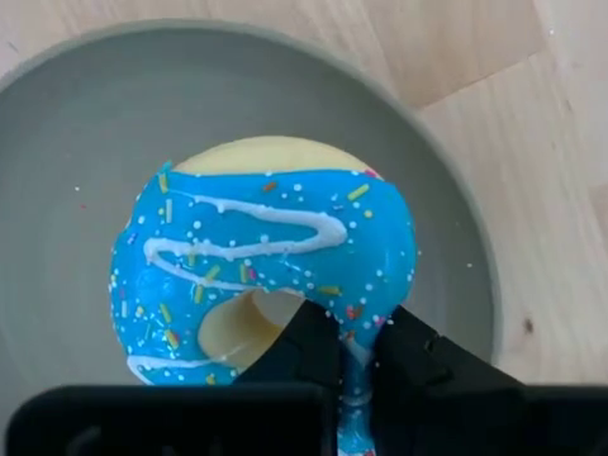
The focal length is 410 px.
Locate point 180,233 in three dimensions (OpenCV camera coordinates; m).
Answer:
(-0.025, 0.001, 0.083)

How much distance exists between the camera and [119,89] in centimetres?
13.6

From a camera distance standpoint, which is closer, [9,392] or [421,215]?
[421,215]

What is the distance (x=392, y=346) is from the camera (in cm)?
7.0

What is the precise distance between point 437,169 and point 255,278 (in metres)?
0.086

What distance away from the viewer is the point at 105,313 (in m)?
0.160

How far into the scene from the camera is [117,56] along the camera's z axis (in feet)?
0.443

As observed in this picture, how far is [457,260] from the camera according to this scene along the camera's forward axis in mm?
147

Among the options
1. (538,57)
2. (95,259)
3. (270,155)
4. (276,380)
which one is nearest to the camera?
(276,380)

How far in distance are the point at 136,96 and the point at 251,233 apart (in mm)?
84

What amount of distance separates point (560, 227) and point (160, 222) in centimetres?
13.7

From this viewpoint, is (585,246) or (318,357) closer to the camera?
(318,357)

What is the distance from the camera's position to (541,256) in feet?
0.491

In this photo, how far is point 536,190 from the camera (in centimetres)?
14.2

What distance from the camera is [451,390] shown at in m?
0.054

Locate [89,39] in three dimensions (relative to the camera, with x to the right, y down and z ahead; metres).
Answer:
(-0.071, -0.062, 0.135)

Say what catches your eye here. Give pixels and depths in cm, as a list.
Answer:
- blue sprinkled donut (266,259): 8.2 cm
